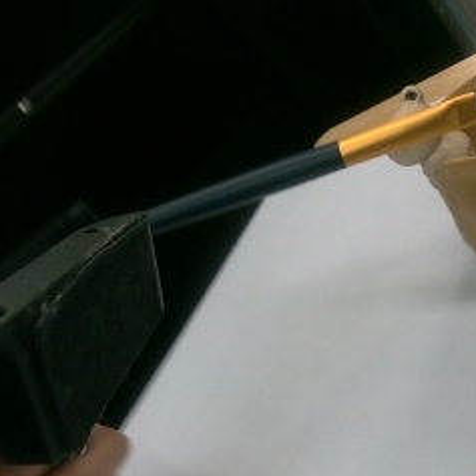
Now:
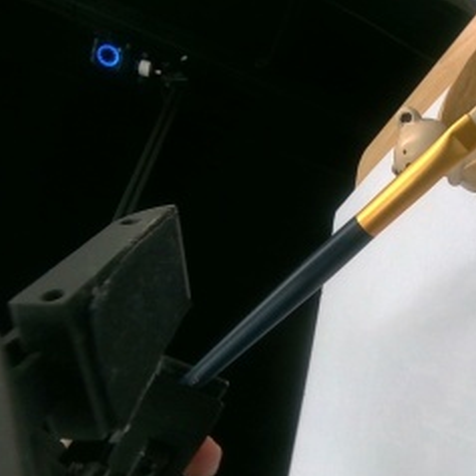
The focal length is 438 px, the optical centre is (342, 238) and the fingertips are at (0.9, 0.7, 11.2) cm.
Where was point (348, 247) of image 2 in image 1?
[318, 167]
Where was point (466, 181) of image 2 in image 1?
[437, 176]
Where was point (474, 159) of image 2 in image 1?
[454, 158]
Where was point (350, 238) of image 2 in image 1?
[324, 158]
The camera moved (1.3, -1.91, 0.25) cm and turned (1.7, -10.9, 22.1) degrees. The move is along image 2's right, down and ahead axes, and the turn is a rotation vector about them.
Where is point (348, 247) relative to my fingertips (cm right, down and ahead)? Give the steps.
In image 1: (318, 167)
Lens distortion: small
With the camera's turn undone = (318, 167) rotated by (-1.7, 10.9, -22.1) degrees = (377, 178)
Shift in y = 178 - 247 = -69 px
Pixels from centre = 178 - 238 = -60 px
Depth = (focal length * move down - pixels from centre * move ahead) / shift = (438 * (-1.91) - (-60) * 0.25) / (-69) = (-836.58 - (-15)) / (-69) = -821.58 / (-69) = 11.9 cm
Right of the camera = (x - centre x) * depth / focal length = (348 - 342) * 11.9 / 438 = 0.2 cm
Down from the camera = (y - centre y) * depth / focal length = (247 - 238) * 11.9 / 438 = 0.2 cm
From the fingertips = (right, down, depth) - fingertips = (0.2, 0.2, 11.9) - (0.9, 0.7, 11.2) = (-0.7, -0.5, 0.7) cm
If I closed now, would that point be between the fingertips? maybe
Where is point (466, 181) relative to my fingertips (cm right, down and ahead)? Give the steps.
In image 1: (437, 176)
Lens distortion: small
With the camera's turn undone = (437, 176) rotated by (-1.7, 10.9, -22.1) degrees = (496, 137)
Shift in y = 137 - 181 = -44 px
Pixels from centre = 137 - 238 = -101 px
Depth = (focal length * move down - pixels from centre * move ahead) / shift = (438 * (-1.91) - (-101) * 0.25) / (-44) = (-836.58 - (-25.25)) / (-44) = -811.33 / (-44) = 18.4 cm
Right of the camera = (x - centre x) * depth / focal length = (466 - 342) * 18.4 / 438 = 5.2 cm
Down from the camera = (y - centre y) * depth / focal length = (181 - 238) * 18.4 / 438 = -2.4 cm
From the fingertips = (right, down, depth) - fingertips = (5.2, -2.4, 18.4) - (0.9, 0.7, 11.2) = (4.3, -3.1, 7.2) cm
If I closed now, would that point be between the fingertips? no
